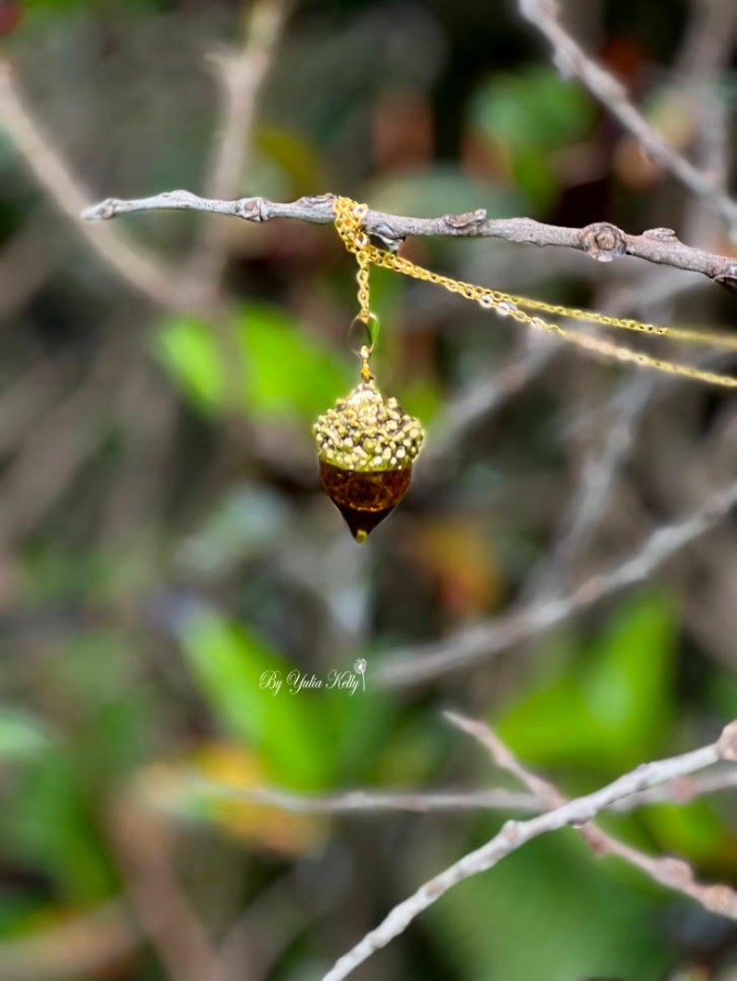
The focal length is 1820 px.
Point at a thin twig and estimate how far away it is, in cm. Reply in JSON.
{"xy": [371, 800], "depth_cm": 27.6}
